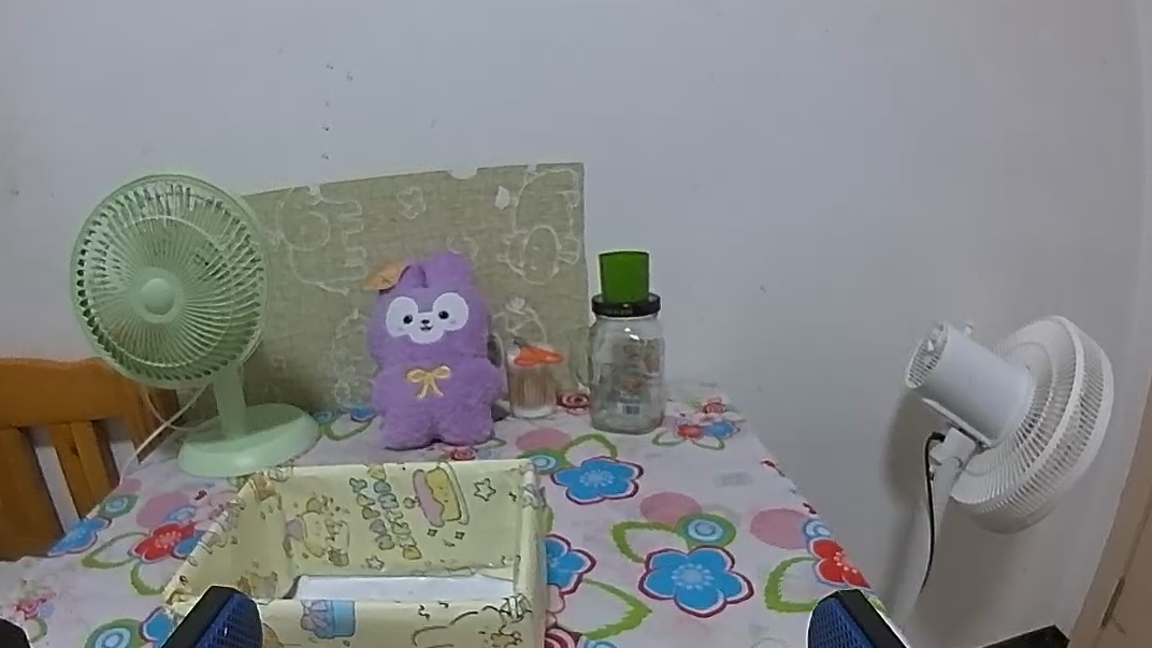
Gust hitting the yellow patterned box seen at (391, 582) on its outward-facing side: would it move right or left in the photo?
Right.
From the point of view of a person staring straight into this camera, is the white floor fan toward their left or right?
Left.
Would pushing the white floor fan away from the purple plush send it rightward in this image?
Yes.
If someone accidentally deleted half the image and the part of the yellow patterned box seen at (391, 582) survived, which half went, left or right?
Right.
